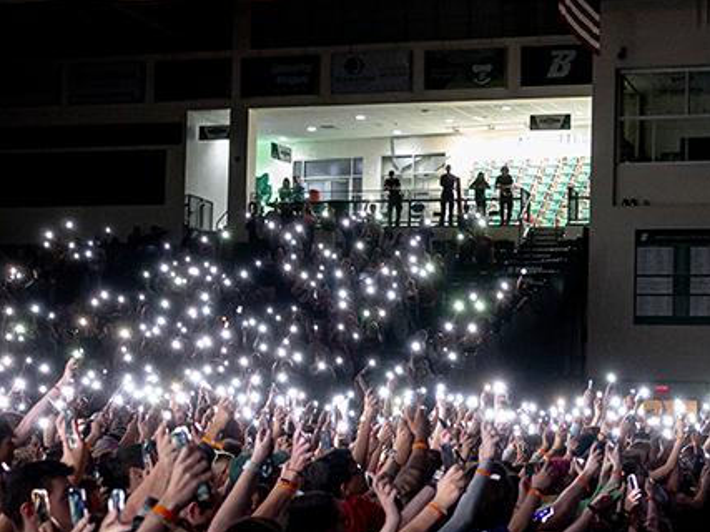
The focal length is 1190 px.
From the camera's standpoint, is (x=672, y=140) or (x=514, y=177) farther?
(x=514, y=177)

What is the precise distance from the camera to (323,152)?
33.6 m

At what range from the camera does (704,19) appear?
23330 mm

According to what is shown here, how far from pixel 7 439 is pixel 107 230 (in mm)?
22684

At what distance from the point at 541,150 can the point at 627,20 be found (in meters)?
8.10

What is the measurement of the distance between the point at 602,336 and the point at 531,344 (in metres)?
2.71

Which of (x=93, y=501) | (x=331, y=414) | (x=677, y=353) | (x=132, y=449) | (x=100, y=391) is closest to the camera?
(x=93, y=501)

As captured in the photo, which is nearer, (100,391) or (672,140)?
(100,391)

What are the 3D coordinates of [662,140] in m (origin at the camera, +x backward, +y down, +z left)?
(-24.05, -2.60, -6.30)

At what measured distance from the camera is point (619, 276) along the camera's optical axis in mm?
23167

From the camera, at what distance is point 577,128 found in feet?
95.9

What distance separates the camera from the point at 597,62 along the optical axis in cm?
2407

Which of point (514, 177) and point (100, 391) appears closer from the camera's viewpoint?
point (100, 391)

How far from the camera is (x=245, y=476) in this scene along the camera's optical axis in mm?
4045

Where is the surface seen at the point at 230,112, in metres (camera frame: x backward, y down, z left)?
(-29.67, -3.68, 2.93)

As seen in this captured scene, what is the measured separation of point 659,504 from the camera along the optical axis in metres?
7.76

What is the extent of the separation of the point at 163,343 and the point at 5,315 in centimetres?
278

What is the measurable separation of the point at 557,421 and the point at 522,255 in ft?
38.0

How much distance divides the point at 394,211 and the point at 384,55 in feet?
12.3

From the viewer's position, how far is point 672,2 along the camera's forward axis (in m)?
23.6

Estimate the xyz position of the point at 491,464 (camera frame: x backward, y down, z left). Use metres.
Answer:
(-5.23, 0.88, -0.60)

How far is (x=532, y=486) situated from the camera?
5.73 m

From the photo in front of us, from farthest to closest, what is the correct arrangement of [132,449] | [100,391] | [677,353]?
1. [677,353]
2. [100,391]
3. [132,449]
